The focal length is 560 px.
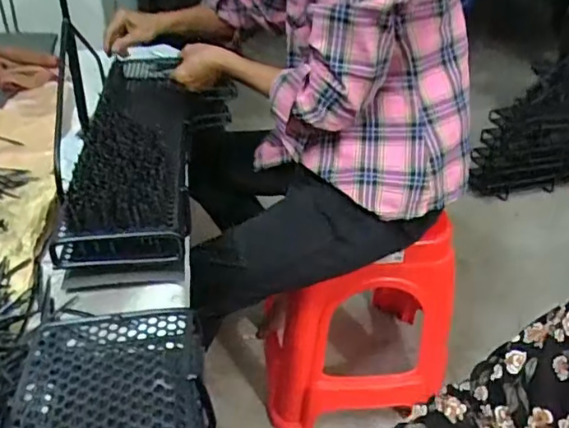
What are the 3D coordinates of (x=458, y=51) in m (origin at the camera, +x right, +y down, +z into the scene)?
(0.307, -0.287, 0.983)

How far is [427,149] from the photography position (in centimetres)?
92.0

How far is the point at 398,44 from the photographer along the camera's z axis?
865 millimetres

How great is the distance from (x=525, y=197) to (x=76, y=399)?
2.206 m

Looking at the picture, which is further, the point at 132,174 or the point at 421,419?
the point at 132,174

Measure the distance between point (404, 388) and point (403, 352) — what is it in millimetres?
261

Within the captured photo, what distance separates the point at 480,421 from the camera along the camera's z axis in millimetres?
334

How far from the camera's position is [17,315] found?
59.2cm

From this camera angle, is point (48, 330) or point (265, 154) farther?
point (265, 154)

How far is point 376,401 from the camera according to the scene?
1165 millimetres

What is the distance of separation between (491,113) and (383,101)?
1443 millimetres

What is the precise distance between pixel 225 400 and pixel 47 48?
2.965ft

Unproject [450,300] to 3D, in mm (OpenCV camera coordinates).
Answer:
(338, 175, 1135)

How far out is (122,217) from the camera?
65.0 centimetres

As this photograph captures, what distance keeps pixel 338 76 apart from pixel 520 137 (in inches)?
64.03

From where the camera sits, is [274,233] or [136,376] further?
[274,233]

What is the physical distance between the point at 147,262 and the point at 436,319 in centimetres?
68.8

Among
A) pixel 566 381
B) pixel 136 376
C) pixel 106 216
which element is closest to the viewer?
pixel 566 381

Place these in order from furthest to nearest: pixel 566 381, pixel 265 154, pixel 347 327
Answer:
pixel 347 327 → pixel 265 154 → pixel 566 381

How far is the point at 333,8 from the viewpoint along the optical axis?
0.806m

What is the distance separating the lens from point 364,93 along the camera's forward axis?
87.4cm

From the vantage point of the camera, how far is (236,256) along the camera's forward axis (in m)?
0.910

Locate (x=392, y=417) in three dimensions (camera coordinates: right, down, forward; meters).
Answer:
(0.237, 0.445, 1.217)
